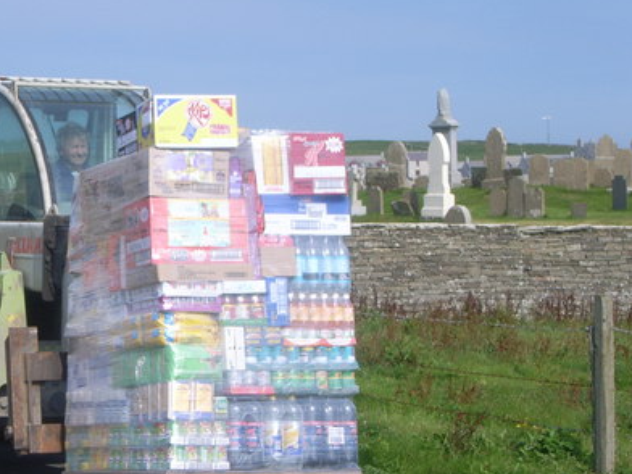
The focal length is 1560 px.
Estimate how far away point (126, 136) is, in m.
8.070
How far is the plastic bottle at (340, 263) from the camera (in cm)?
780.9
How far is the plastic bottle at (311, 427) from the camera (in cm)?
771.1
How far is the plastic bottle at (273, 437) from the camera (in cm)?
763.7
